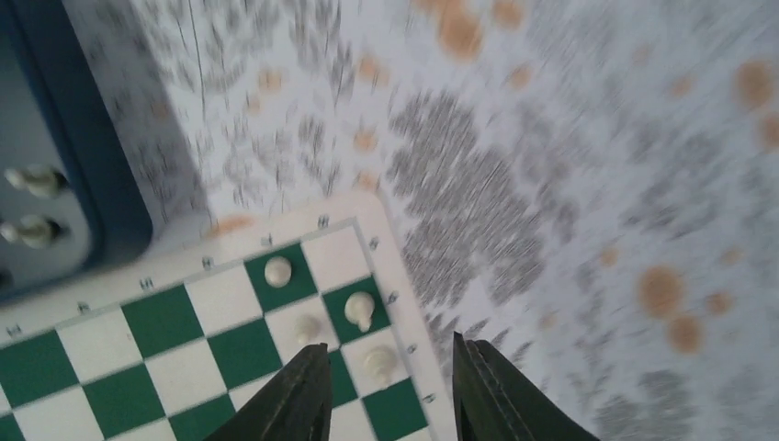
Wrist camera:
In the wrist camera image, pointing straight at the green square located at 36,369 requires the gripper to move down.
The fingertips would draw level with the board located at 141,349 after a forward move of 10 cm.
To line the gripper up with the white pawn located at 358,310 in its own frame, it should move 3 cm to the left and 8 cm down.
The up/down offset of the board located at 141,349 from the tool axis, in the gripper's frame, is 10 cm down.
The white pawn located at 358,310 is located 16 cm from the end effector's fingertips.
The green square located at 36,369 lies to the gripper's left.
